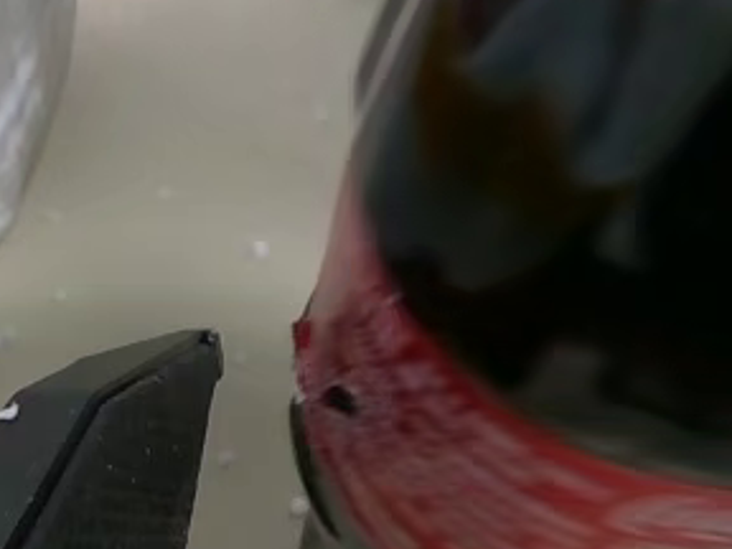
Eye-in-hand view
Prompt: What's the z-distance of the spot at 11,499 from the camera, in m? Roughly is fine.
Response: 0.07 metres

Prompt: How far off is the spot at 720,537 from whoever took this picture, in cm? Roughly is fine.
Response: 8 centimetres

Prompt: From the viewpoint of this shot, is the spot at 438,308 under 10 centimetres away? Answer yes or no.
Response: yes

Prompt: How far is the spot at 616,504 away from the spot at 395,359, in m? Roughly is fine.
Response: 0.02 metres

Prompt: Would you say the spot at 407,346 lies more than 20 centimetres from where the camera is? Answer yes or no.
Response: no

